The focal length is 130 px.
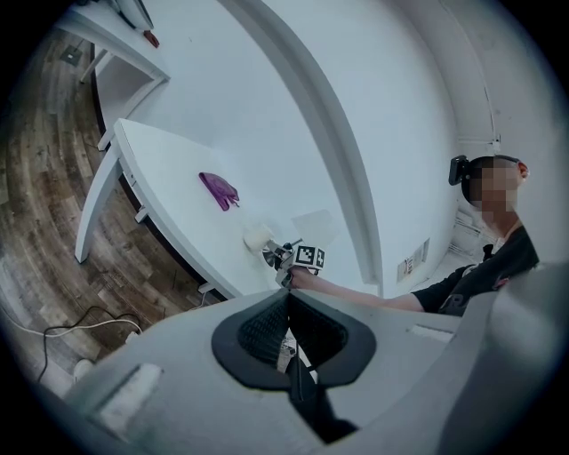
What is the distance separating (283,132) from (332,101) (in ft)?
1.085

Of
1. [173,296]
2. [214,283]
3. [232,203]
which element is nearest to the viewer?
[214,283]

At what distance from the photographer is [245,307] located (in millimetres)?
72

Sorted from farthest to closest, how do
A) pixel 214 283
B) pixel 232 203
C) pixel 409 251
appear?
pixel 409 251
pixel 232 203
pixel 214 283

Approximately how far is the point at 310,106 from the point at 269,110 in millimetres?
248

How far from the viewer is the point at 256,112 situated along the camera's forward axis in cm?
61.8

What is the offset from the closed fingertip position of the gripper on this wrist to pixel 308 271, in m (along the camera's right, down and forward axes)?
(0.059, 0.092, 0.278)

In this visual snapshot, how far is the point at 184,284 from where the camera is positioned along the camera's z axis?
802 mm

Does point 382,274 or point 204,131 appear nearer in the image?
point 204,131

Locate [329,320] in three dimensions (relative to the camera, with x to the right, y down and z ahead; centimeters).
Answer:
(2.3, 5.2, 6.1)

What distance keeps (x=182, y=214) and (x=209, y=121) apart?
68.5cm

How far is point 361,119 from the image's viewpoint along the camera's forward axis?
0.570 meters

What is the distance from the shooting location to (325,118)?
684mm

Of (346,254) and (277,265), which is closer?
(277,265)

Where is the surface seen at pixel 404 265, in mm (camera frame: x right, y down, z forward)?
(1310, 463, 1156)

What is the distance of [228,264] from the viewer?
316 millimetres

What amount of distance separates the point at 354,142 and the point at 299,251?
673 mm

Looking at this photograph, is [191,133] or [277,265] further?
[191,133]

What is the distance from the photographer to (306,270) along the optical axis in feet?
1.269

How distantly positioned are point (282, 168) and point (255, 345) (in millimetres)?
801

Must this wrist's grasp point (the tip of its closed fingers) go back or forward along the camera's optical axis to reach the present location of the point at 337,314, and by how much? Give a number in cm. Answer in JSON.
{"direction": "back", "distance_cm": 4.6}

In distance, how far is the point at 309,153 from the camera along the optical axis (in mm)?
752

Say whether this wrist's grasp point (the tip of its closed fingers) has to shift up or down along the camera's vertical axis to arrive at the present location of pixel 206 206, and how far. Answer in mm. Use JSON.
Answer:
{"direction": "up", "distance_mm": 102}

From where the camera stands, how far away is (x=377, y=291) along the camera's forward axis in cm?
126.7

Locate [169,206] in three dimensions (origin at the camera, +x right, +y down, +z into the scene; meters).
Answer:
(-0.228, -0.033, 0.215)

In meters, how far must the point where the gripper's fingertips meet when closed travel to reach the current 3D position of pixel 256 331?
0.054

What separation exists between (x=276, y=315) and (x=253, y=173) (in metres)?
0.768
